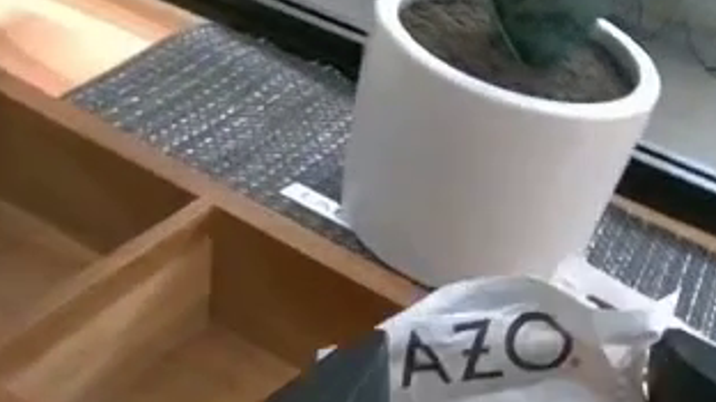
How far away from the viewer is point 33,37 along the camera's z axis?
1.068ft

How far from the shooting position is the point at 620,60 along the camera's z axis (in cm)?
24.8

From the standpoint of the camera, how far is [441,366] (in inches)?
4.23

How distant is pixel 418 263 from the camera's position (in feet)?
0.808

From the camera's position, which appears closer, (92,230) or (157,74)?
(92,230)

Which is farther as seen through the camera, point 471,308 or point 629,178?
point 629,178

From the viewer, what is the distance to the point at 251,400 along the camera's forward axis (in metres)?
0.190

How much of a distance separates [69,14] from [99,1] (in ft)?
0.062

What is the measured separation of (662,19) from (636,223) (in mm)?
3087

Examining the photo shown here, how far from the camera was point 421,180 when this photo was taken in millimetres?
230

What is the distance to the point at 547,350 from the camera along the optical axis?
0.344 feet

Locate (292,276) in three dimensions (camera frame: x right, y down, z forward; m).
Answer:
(-0.015, 0.018, 0.181)

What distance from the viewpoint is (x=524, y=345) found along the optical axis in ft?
0.346

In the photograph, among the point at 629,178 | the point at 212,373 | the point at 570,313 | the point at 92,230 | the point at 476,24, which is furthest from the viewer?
the point at 629,178

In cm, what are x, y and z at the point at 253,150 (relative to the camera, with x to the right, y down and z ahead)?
(-3.9, -1.9, 29.6)

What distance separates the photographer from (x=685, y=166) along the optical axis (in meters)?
0.307

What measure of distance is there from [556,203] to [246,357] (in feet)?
0.331

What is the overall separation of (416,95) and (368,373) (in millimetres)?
139

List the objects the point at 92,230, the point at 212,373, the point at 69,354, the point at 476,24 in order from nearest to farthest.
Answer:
the point at 69,354
the point at 212,373
the point at 92,230
the point at 476,24

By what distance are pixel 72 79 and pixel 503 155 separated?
18.2 cm

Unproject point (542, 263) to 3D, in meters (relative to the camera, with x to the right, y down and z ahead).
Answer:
(0.061, 0.020, 0.241)

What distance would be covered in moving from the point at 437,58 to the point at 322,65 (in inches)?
5.14

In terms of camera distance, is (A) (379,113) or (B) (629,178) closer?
(A) (379,113)
